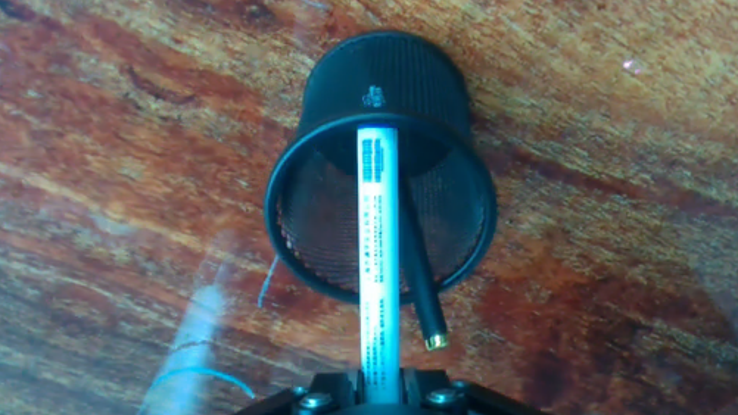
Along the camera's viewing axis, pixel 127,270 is 16 inches out.
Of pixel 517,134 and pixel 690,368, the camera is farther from pixel 690,368.
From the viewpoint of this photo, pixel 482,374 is 17 inches away.
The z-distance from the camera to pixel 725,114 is 13 inches.
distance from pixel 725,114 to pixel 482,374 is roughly 9 inches
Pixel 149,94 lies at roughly 13 inches from the camera.
